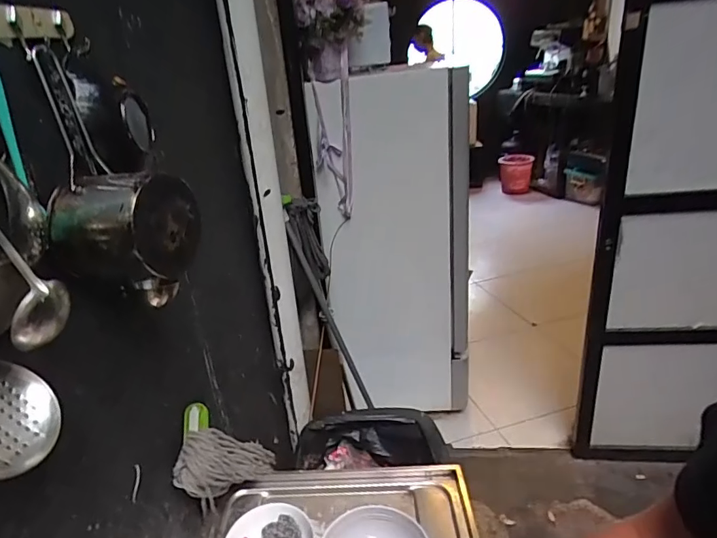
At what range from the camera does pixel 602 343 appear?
1.689 metres

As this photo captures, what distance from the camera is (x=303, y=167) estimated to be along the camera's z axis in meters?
1.461

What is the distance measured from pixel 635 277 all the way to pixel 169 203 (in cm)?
151.4

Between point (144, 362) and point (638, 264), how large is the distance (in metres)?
1.466

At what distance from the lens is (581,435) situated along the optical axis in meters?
1.855

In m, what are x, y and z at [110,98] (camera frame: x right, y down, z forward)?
(-0.305, -0.209, 0.571)

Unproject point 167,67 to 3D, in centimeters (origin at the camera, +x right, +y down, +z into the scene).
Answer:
(-44.6, -46.9, 109.6)

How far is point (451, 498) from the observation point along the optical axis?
0.895 meters

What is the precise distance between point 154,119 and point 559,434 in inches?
74.60

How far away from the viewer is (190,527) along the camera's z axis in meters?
0.848

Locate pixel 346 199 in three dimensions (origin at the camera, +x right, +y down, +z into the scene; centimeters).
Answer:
(-4.6, -24.2, 167.6)

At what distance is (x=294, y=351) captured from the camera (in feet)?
4.907

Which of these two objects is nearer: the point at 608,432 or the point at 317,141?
the point at 317,141

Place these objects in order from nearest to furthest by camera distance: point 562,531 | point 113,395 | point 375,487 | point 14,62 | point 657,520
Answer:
1. point 657,520
2. point 14,62
3. point 113,395
4. point 375,487
5. point 562,531

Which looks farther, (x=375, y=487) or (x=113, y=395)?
(x=375, y=487)

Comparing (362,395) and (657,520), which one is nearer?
(657,520)

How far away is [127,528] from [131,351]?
24.3 cm

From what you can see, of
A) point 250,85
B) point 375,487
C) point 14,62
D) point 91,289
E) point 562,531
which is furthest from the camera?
point 562,531

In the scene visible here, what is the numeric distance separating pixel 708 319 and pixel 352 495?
4.465 ft

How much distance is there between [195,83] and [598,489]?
1.864m

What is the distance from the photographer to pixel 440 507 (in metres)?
0.881

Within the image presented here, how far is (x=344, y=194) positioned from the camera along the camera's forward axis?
1662mm

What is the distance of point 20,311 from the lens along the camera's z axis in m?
0.411
